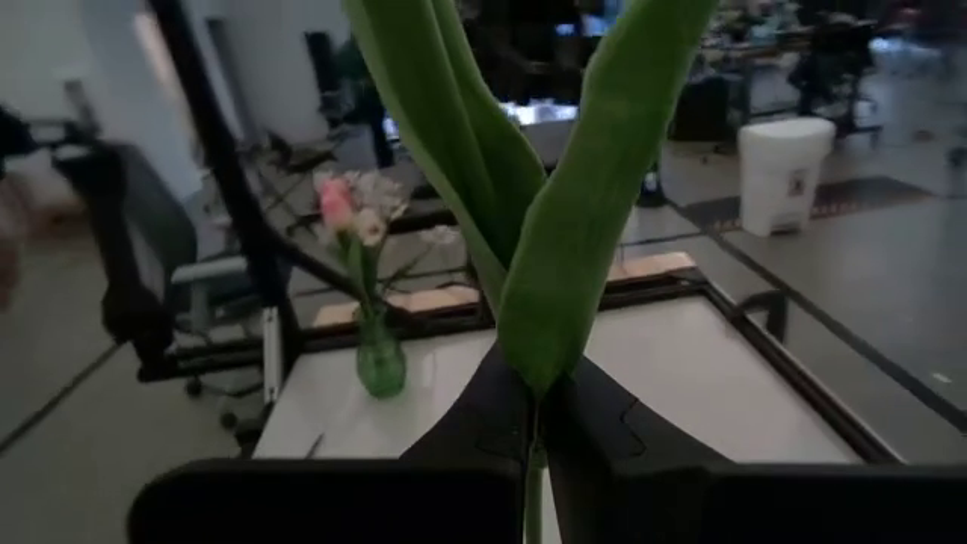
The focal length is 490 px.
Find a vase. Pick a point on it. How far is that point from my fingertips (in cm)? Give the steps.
Where the fingertips would meet: pixel (535, 357), depth ≈ 10.9 cm
Vase: pixel (381, 357), depth ≈ 69.8 cm
Ahead = object depth - fingertip depth = 69.8 - 10.9 = 58.9 cm
Right of the fingertips ≈ -16.1 cm
Down from the fingertips ≈ 10.0 cm
Distance = √(ahead² + right² + down²) = √(58.9² + (-16.1)² + 10.0²) = 61.9 cm
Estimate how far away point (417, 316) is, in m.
0.875
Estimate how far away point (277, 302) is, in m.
0.804
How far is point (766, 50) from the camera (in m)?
4.205
